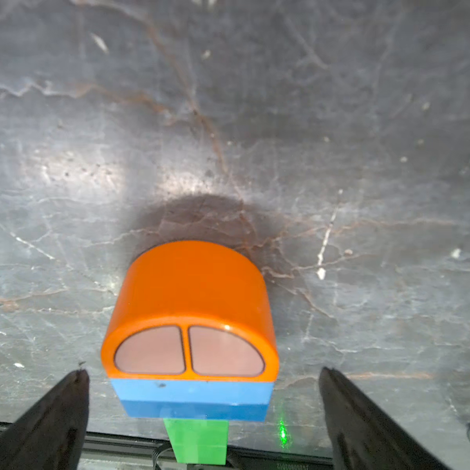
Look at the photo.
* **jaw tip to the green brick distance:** 7 cm
